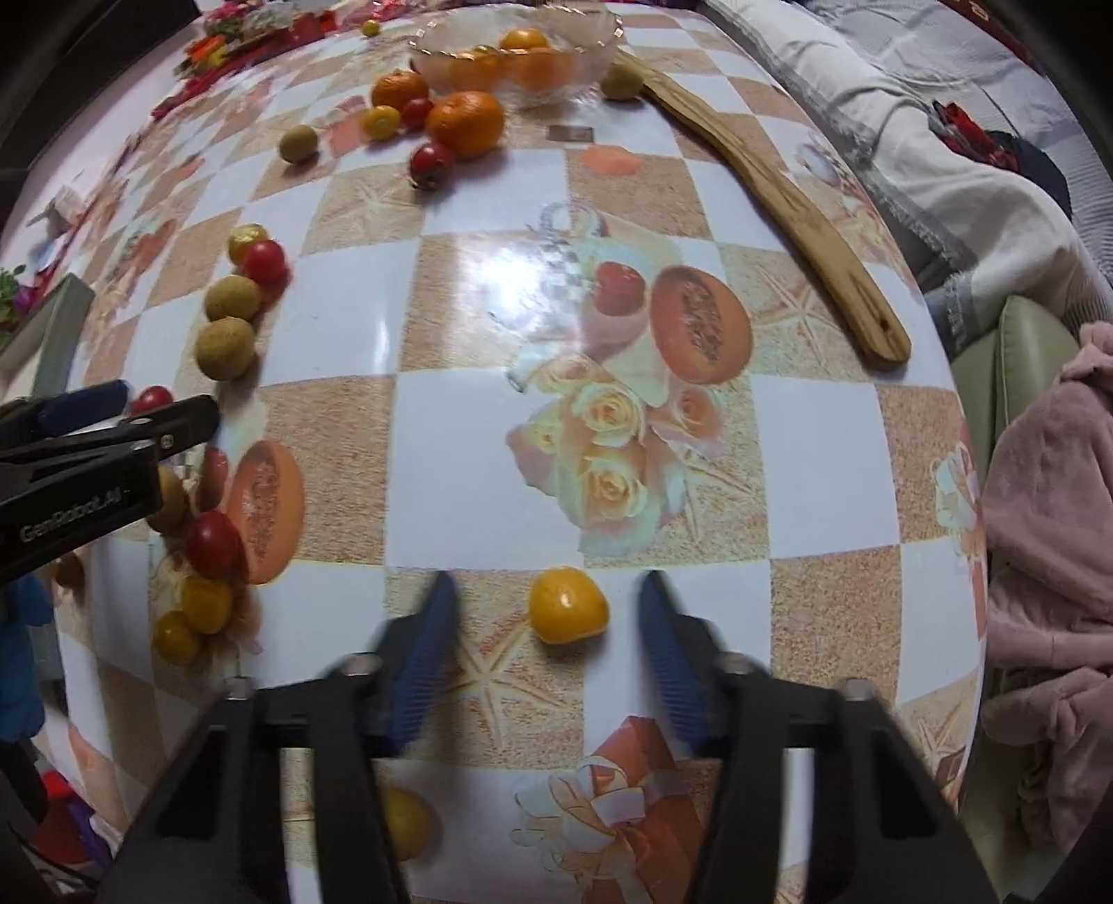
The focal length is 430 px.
How wide does the hand have to open to take the yellow fruit at x=570, y=610 in centimeters?
=> 2.1 centimetres
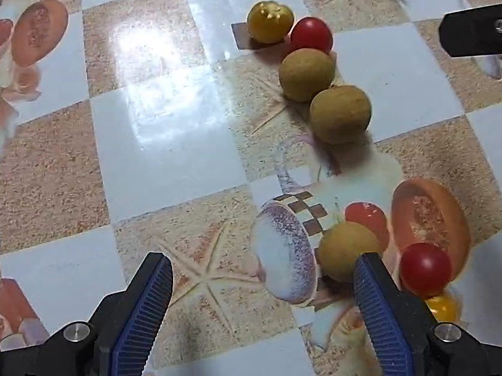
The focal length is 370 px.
How wide does the hand have to open to take the tan round fruit at x=341, y=112?
[1] 0.6 centimetres
[2] 0.3 centimetres
[3] 2.7 centimetres
[4] 1.3 centimetres
=> 3
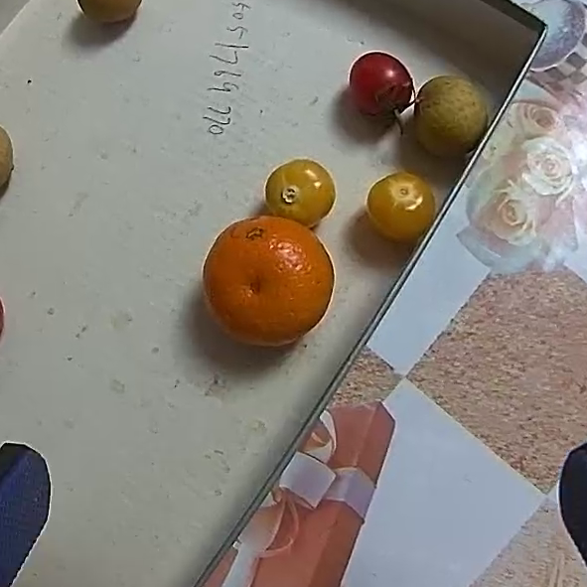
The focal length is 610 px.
How wide does the hand have to open to take the orange at x=265, y=272?
[1] 14.1 centimetres
[2] 7.3 centimetres
[3] 3.8 centimetres
=> 3
